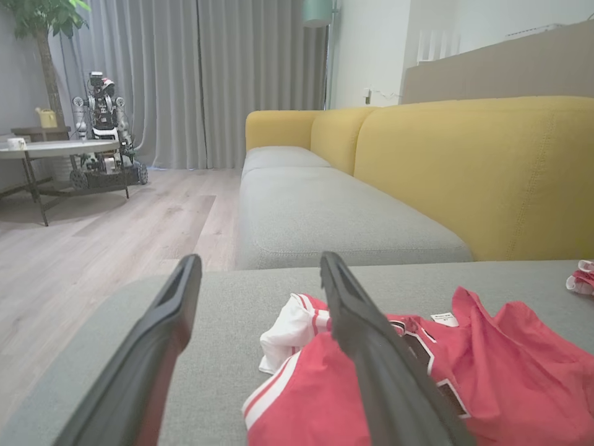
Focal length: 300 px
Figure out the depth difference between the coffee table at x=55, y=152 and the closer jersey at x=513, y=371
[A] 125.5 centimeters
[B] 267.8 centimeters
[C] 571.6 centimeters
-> [A]
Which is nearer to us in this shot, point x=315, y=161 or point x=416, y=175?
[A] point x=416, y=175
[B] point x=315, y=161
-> [A]
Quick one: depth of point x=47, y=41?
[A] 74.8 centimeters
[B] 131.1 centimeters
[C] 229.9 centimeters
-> [C]
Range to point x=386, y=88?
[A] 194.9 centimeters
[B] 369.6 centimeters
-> [A]
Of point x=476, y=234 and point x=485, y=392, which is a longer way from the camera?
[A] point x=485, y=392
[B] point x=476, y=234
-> [B]
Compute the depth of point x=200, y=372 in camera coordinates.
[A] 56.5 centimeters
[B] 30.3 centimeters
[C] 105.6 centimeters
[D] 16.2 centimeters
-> [B]
